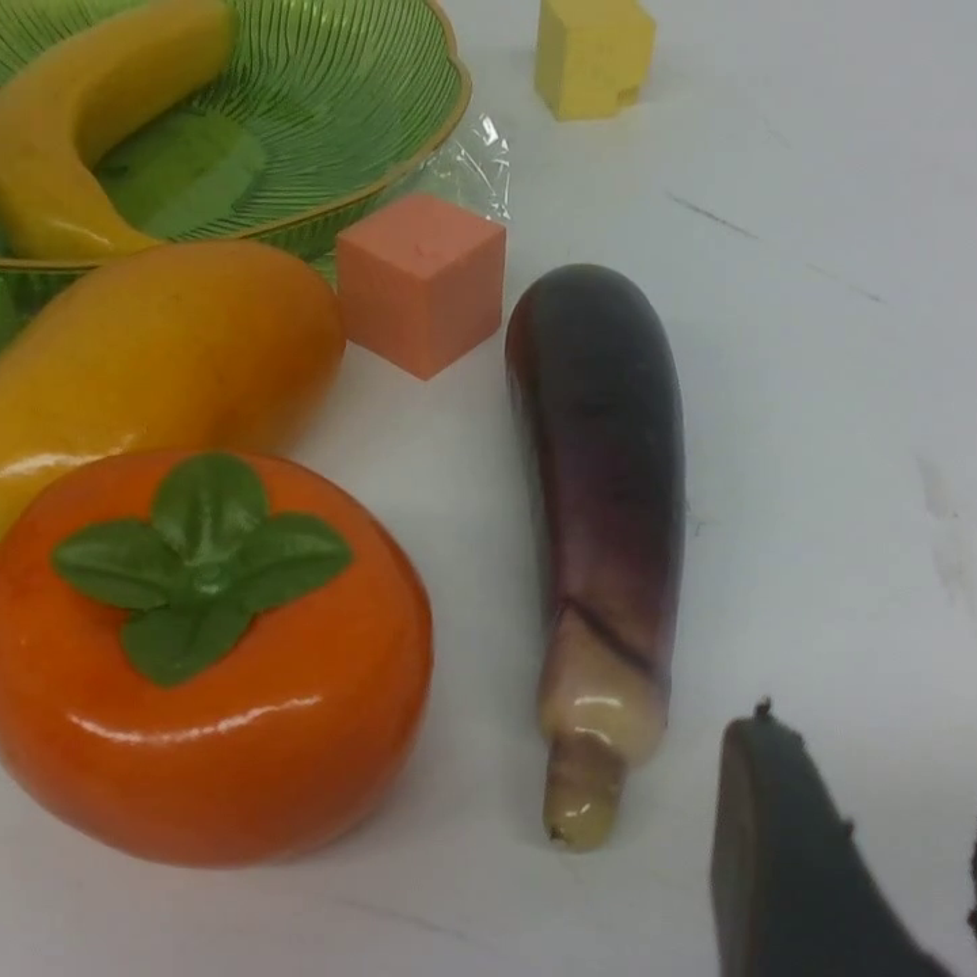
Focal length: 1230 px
width of the eggplant at <590, 371>: 3.2 centimetres.
range to the banana: 43.4 centimetres.
